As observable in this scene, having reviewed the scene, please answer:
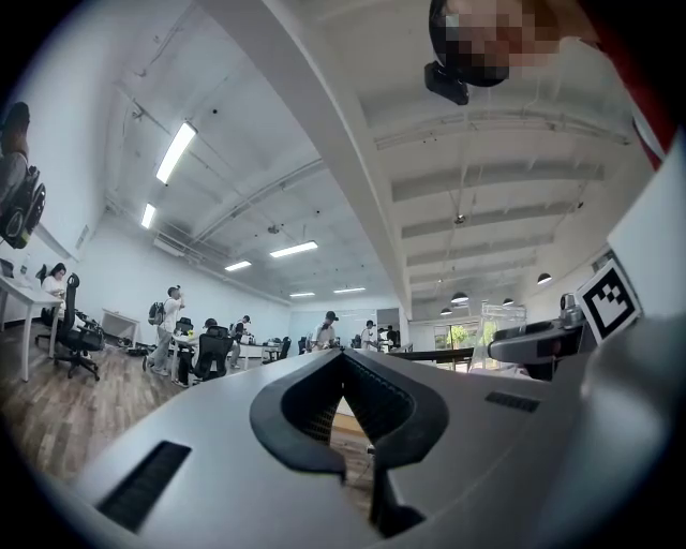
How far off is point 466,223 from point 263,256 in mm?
6126

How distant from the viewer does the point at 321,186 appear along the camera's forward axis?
106.83 inches

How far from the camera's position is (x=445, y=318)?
591.8 centimetres

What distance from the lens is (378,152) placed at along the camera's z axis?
6.577 feet

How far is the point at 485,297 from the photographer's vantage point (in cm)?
547.7

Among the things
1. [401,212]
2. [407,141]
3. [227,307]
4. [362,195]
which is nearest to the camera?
[362,195]

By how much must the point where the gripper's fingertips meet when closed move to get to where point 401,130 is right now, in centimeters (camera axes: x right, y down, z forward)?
(74.1, -180.4, 147.6)

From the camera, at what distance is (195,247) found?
3.899m

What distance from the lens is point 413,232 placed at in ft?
12.522

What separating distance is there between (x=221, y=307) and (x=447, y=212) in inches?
286.80

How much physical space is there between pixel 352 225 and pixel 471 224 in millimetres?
2936

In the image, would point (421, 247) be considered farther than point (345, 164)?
Yes

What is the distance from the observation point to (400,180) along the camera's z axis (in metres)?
2.540

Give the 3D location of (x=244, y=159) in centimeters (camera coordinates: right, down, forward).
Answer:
(-147.7, -169.0, 196.9)

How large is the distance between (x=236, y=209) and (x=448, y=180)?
4.047 metres

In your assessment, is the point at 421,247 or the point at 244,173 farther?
the point at 421,247

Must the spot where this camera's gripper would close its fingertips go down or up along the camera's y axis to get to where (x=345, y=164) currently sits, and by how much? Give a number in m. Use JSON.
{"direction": "up", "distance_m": 0.735}

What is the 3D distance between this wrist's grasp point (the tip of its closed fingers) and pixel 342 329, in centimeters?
651.4

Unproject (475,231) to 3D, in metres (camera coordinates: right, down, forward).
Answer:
(3.613, -1.044, 3.583)

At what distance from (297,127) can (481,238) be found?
5.260 m

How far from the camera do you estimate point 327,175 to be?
8.202 ft

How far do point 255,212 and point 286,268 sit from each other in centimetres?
310.6

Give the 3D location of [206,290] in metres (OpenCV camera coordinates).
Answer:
(-4.479, 0.679, 4.421)

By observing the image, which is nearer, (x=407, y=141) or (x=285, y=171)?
(x=407, y=141)

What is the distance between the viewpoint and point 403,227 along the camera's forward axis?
151.56 inches

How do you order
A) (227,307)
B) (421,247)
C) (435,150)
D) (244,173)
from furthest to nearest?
(227,307) > (421,247) > (244,173) > (435,150)

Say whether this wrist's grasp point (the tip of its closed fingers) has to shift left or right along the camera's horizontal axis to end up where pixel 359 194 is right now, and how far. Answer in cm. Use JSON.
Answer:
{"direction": "right", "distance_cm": 12.9}
